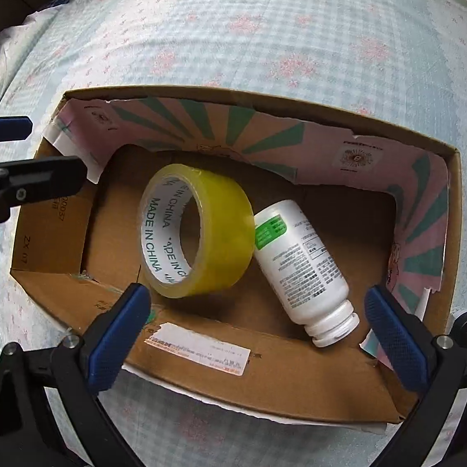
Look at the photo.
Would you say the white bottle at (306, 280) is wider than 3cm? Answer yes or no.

Yes.

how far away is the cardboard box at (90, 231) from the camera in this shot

The distance from the camera to the cardboard box at (90, 231) comes out to 23.9cm.

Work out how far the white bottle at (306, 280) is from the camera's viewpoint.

The distance between the lens and the white bottle at (306, 280) is 16.1cm.

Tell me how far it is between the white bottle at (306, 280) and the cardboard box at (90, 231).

A string stretched from the white bottle at (306, 280) to the cardboard box at (90, 231) would measure 23.1cm.

